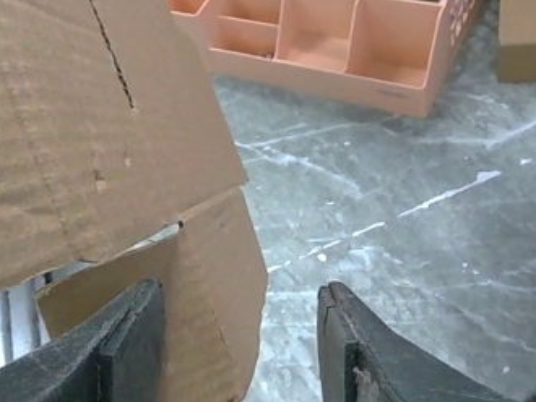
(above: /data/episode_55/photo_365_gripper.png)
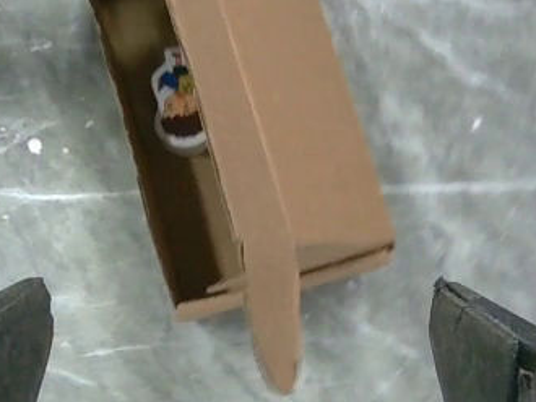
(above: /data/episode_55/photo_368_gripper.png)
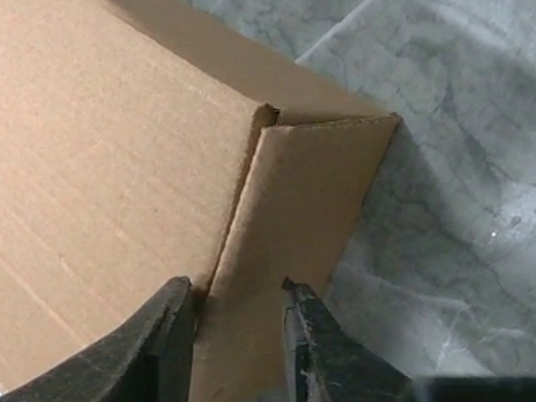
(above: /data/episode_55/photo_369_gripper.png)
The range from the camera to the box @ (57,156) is 18cm.
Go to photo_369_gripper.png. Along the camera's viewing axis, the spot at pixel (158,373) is 10cm out.
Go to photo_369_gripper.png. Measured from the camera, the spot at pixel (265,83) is 15cm away.
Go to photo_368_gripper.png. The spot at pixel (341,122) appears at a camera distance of 25cm.
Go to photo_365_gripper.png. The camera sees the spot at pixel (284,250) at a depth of 58cm.
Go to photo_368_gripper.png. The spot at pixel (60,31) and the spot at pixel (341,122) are 17cm apart.
